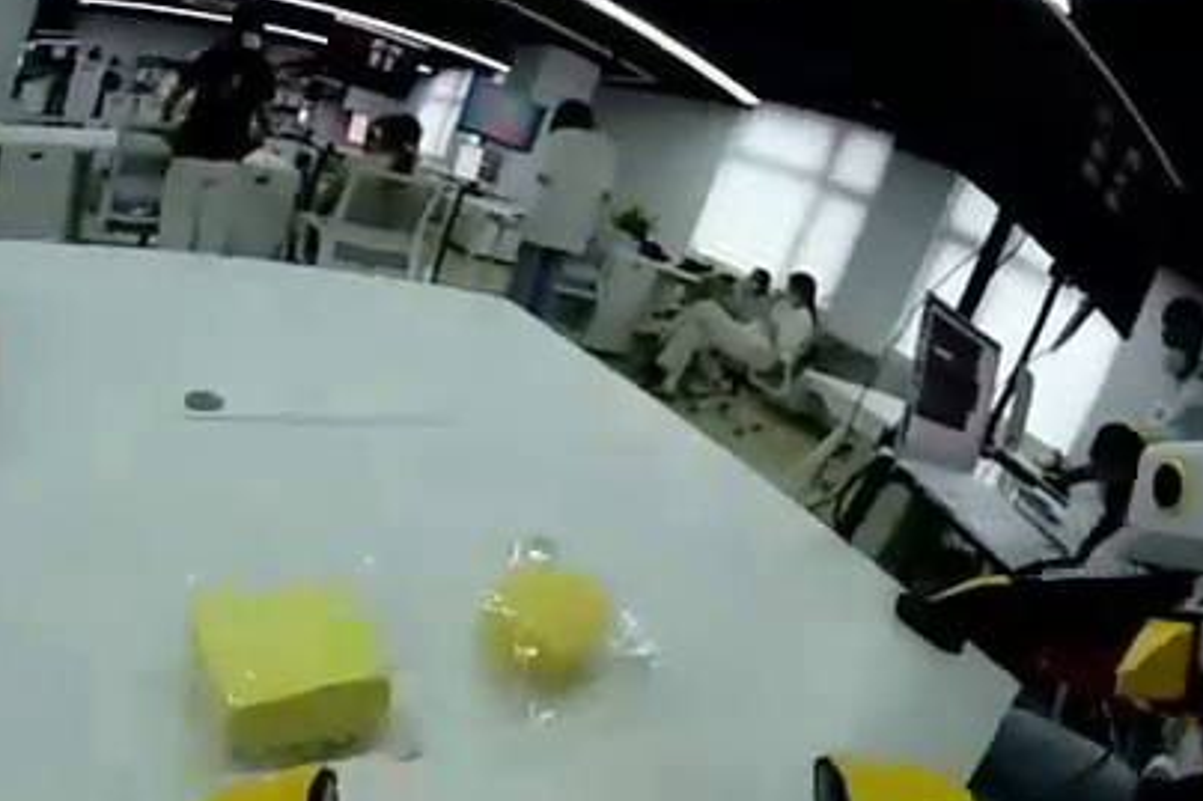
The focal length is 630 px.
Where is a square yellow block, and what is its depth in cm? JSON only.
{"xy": [290, 674], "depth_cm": 25.1}
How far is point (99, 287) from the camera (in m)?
0.635
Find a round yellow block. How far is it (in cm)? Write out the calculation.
Pixel: (543, 626)
Edge pixels: (483, 610), (601, 640)
Size in pixels = √((601 - 483)² + (640 - 610)²) = 122 px
Actual size ≈ 7.3 cm
Distance from the camera = focal length × actual size / size in pixels = 630 × 7.3 / 122 = 37.7 cm
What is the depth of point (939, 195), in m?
4.100
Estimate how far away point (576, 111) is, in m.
3.162
